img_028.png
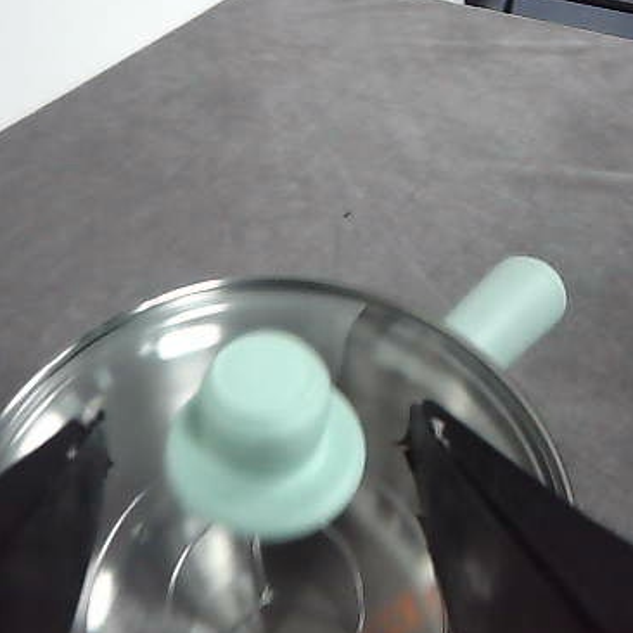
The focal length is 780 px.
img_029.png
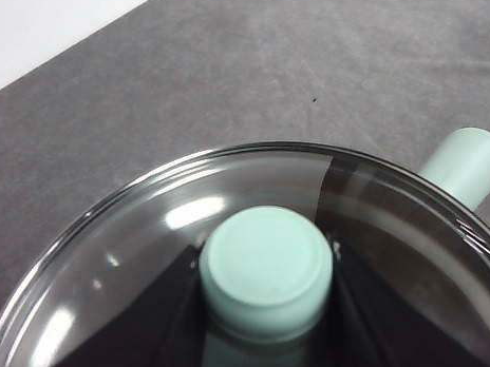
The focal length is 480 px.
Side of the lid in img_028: left.
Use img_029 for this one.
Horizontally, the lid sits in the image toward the right.
